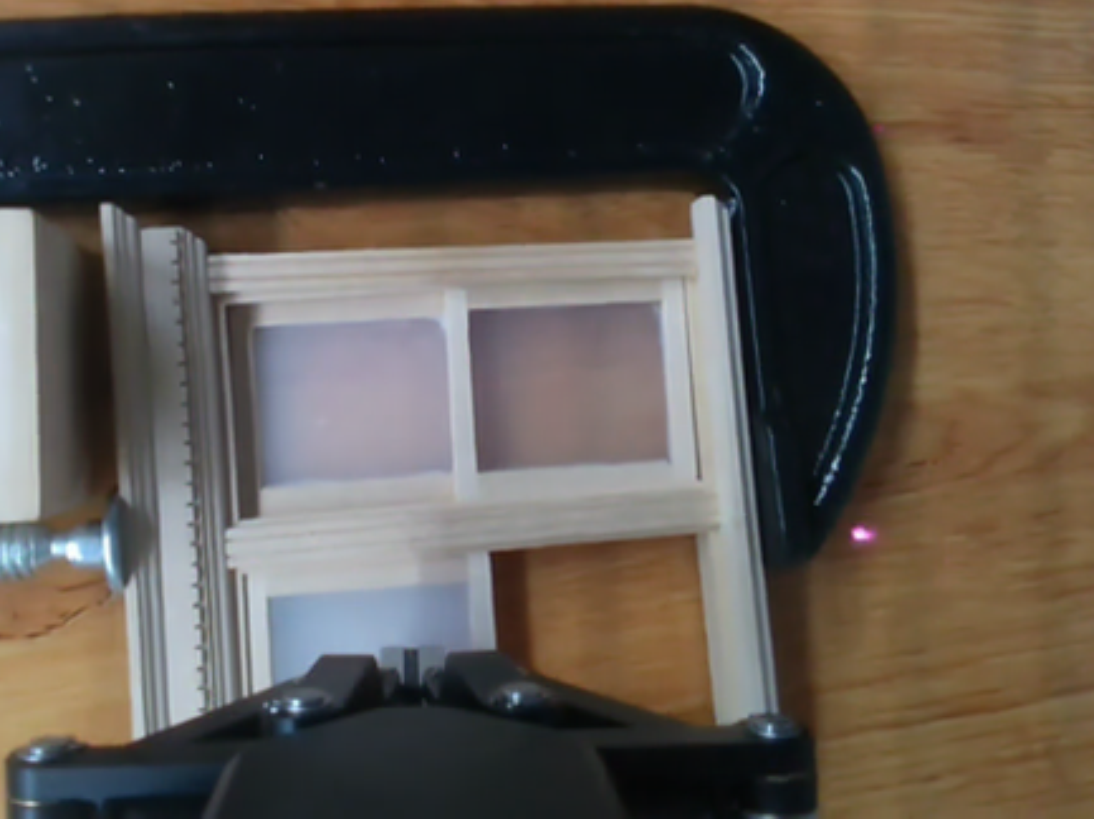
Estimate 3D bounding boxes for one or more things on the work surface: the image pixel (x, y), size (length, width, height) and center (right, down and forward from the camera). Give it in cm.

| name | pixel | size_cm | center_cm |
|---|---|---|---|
| miniature wooden window frame | [213, 557] | [14.7, 12.1, 2.3] | [-2.6, 1.4, 27.5] |

